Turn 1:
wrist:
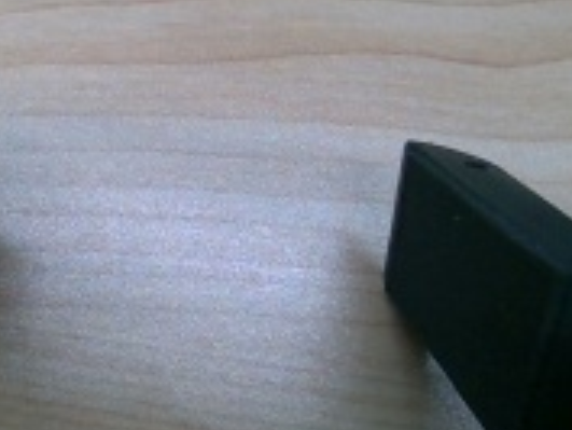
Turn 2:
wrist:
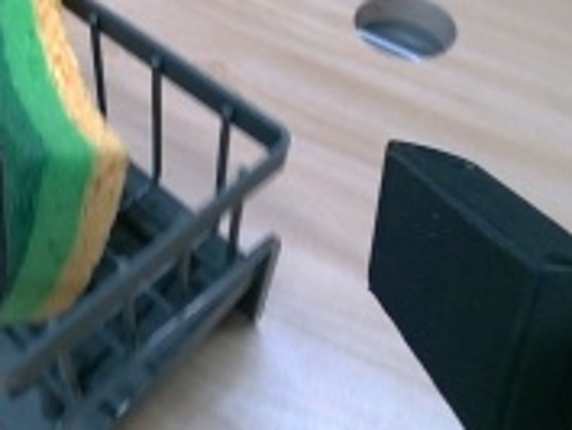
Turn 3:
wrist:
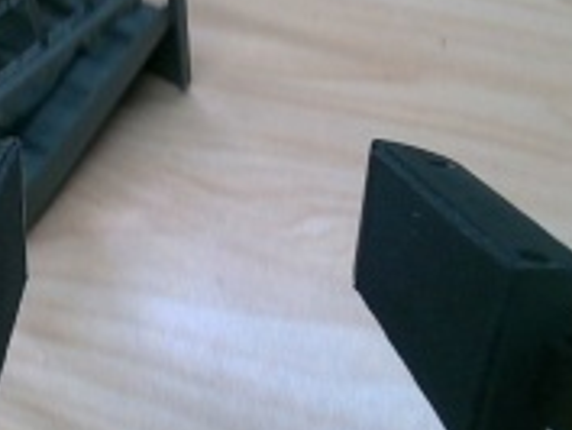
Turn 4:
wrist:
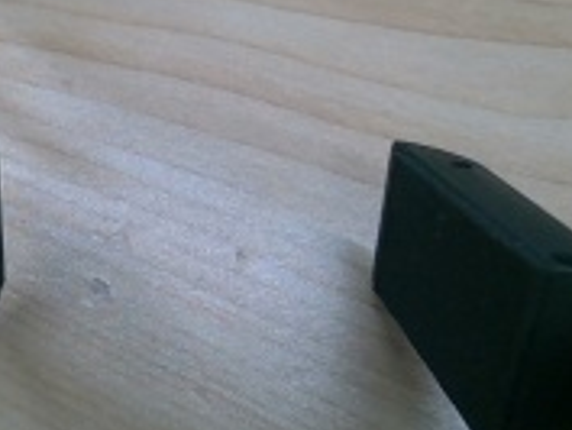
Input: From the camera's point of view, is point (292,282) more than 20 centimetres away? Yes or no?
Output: no
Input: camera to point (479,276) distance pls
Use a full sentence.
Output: The camera is separated from point (479,276) by 8.2 centimetres.
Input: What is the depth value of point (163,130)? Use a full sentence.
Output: Point (163,130) is at a depth of 12.4 centimetres.
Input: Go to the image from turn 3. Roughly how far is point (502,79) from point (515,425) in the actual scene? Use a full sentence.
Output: From point (502,79) to point (515,425) it is 20.4 centimetres.
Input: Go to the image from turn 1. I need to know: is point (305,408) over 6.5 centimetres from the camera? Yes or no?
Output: yes
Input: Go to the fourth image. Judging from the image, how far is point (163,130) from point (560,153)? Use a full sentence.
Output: Measured point to point, point (163,130) and point (560,153) are 6.8 centimetres apart.
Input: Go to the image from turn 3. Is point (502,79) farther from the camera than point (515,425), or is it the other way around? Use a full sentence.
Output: Between point (502,79) and point (515,425), the one lying at greater depth is point (502,79).
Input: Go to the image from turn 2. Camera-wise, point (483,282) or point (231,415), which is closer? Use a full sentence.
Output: Out of point (483,282) and point (231,415), closest to the camera is point (483,282).
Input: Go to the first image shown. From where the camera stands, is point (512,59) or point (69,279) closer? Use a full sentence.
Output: Between point (512,59) and point (69,279), the lens is nearest to point (69,279).
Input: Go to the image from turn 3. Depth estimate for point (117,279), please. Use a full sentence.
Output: Measured from the camera, point (117,279) is 21.4 centimetres away.
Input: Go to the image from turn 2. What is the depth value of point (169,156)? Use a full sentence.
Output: Seen from the camera, point (169,156) lies at a depth of 30.2 centimetres.
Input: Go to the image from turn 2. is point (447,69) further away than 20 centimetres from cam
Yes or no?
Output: yes
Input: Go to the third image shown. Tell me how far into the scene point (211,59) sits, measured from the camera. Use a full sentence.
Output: Judging by eye, point (211,59) is 27.3 centimetres from the camera.
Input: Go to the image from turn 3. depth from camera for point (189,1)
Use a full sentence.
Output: The depth of point (189,1) is 29.6 centimetres.
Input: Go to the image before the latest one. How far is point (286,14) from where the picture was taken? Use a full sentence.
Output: The range from the camera to point (286,14) is 29.0 centimetres.
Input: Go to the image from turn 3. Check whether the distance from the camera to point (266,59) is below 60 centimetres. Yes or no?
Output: yes
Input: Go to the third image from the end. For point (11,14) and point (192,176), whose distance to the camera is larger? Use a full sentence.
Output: Of the pair point (11,14) and point (192,176), the one farther out is point (192,176).
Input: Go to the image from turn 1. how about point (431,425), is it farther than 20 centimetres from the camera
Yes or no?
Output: no
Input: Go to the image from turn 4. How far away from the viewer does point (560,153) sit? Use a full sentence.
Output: The distance from the camera to point (560,153) comes out to 13.1 centimetres.
